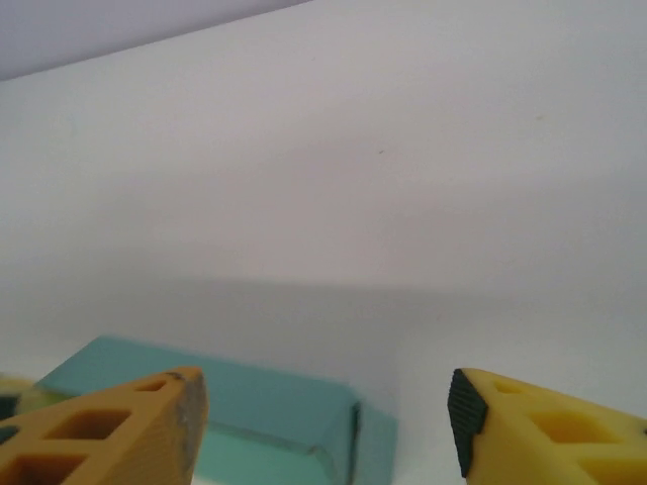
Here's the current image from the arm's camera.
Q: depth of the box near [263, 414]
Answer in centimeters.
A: Roughly 16.0 cm.
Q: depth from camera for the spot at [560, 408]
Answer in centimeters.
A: Roughly 7.1 cm.
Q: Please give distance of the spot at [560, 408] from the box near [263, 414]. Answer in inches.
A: I get 4.7 in.
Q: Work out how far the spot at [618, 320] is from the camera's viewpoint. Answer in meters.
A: Somewhere near 0.232 m.
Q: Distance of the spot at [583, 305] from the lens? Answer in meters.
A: I'd estimate 0.241 m.
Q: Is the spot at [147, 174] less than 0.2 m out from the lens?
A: no
